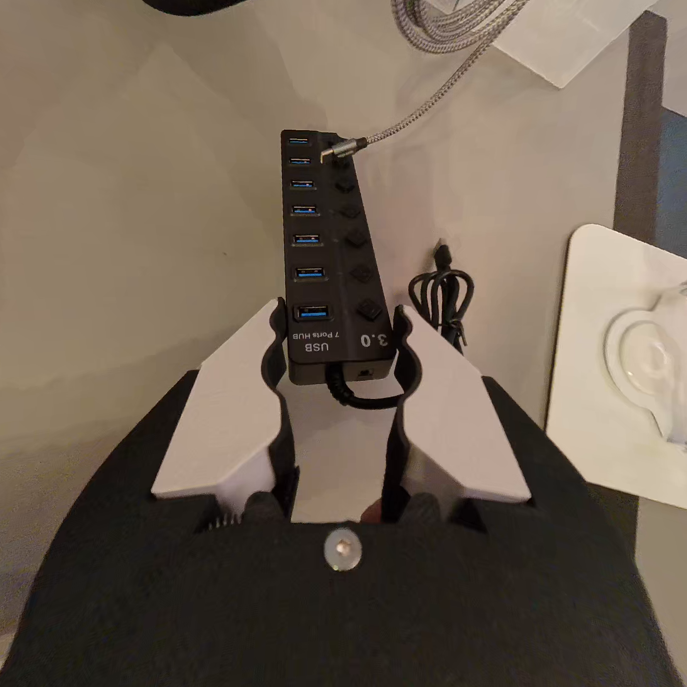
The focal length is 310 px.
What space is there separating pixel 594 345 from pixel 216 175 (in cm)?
34.2

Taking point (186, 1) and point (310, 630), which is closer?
point (310, 630)

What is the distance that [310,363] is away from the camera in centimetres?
12.3

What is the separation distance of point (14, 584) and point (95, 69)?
352mm

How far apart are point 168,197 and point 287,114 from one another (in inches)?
4.77

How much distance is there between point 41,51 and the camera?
22.6 cm

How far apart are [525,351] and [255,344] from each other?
24.1cm

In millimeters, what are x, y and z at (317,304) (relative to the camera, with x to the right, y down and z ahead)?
(-11, -17, 134)

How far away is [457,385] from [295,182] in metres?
0.145

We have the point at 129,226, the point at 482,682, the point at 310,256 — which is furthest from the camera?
the point at 129,226

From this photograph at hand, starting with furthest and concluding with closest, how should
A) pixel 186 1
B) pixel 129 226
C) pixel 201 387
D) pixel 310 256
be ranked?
pixel 186 1 > pixel 129 226 > pixel 310 256 > pixel 201 387

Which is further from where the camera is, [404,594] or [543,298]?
[543,298]

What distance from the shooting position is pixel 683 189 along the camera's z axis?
12.63 inches

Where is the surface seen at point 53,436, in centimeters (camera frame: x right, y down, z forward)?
(-18.1, 5.7, 19.4)

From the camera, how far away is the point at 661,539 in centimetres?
25.7

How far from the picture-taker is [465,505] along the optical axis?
2.49 inches

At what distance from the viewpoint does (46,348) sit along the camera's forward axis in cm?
20.0

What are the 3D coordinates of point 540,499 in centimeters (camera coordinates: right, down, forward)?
(3.9, 3.0, 6.2)

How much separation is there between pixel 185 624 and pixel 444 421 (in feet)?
0.199

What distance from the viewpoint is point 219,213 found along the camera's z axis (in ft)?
0.765

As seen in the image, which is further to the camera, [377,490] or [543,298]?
[543,298]

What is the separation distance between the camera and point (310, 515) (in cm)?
21.4

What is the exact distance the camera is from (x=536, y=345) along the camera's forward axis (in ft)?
0.866
